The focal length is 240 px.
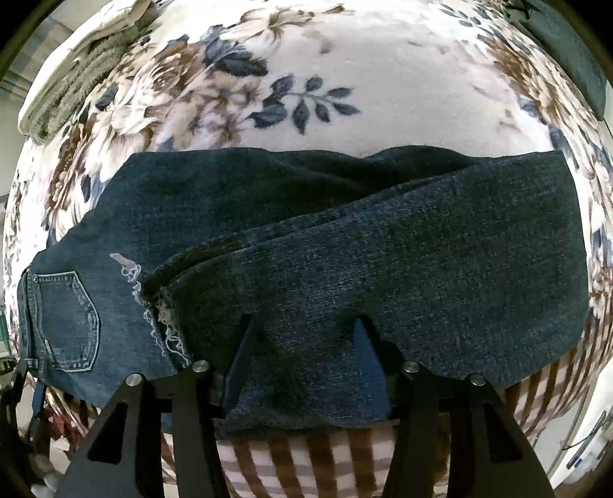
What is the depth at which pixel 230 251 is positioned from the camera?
12.0 cm

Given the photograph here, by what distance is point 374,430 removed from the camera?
0.14 meters

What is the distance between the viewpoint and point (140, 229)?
0.482 feet

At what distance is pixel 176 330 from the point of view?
0.386 feet

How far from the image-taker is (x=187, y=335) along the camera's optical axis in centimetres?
11.8

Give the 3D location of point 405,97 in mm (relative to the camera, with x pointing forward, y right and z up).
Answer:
(156, 87, 139)

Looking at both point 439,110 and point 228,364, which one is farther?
point 439,110

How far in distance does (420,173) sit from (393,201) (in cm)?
4.0

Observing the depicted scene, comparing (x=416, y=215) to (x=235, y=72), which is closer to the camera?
(x=416, y=215)

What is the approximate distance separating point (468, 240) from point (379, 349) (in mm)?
83

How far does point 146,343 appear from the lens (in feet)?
0.47

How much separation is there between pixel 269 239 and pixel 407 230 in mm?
72

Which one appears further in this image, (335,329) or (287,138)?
(287,138)

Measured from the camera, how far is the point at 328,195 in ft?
0.45

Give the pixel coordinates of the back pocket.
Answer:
(67,318)

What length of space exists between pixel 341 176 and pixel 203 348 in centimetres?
13.2

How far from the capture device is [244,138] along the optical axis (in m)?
0.18

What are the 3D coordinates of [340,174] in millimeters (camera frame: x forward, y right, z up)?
(139, 22, 52)
